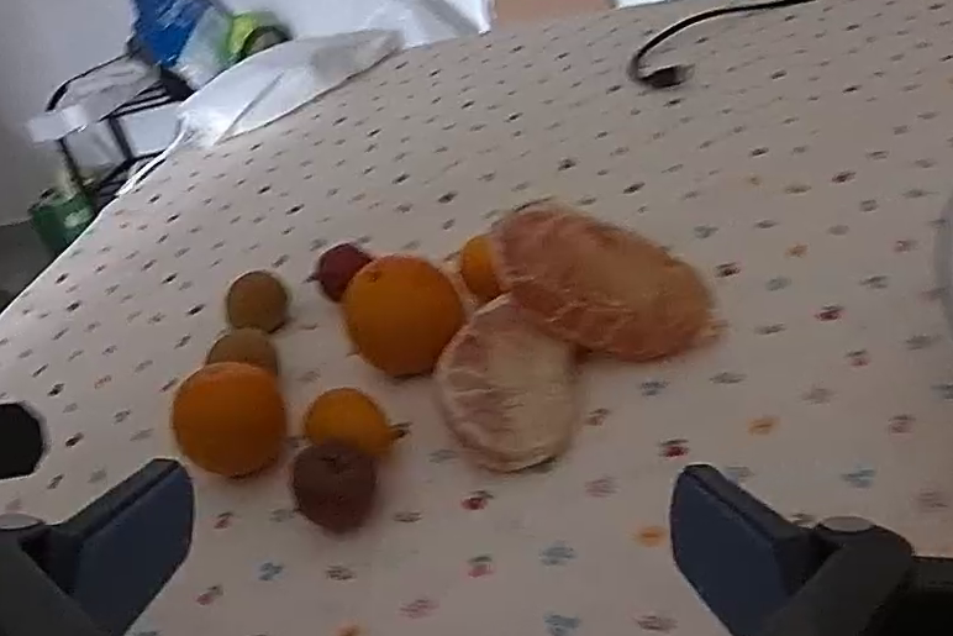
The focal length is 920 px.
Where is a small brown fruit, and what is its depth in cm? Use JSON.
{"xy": [330, 472], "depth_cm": 25.4}
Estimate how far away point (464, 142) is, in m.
0.475
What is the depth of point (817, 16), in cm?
49.0
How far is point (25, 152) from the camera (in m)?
2.490
